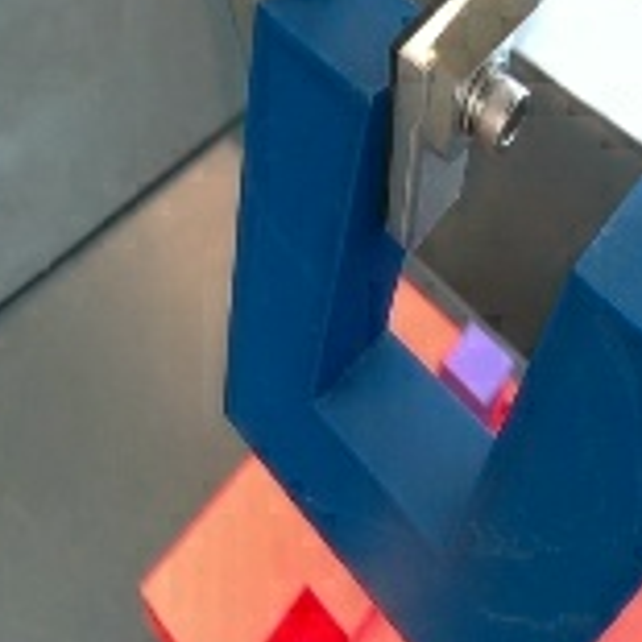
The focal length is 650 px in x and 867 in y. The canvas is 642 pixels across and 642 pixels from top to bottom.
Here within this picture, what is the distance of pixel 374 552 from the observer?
0.166 m

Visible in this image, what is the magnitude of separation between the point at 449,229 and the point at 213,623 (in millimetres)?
295

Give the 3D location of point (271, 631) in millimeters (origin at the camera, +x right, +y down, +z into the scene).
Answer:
(-26, 123, 346)

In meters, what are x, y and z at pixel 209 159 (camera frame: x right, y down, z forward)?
(-0.100, -0.109, 0.574)

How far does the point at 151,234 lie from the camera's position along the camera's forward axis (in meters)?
0.532

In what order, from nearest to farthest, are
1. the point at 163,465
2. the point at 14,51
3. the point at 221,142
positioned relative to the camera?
the point at 163,465
the point at 14,51
the point at 221,142

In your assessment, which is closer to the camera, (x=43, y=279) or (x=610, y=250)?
(x=610, y=250)

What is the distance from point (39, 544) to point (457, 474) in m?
0.341

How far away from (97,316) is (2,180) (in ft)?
0.347

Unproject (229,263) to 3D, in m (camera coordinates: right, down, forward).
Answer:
(-0.074, -0.036, 0.524)

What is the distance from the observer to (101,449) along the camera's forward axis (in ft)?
1.456

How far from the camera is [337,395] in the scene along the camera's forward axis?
163 mm

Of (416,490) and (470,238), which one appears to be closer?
(416,490)

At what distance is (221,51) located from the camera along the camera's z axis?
58.7 cm

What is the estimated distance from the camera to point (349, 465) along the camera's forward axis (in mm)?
159

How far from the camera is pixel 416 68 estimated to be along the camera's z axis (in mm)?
109

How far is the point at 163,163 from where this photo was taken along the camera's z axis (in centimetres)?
55.6

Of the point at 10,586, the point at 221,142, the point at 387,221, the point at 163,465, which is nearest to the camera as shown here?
the point at 387,221

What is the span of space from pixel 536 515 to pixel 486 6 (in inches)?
2.82

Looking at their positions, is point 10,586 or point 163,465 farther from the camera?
point 163,465

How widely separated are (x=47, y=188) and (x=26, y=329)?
3.36 inches

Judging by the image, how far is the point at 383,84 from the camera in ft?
0.381
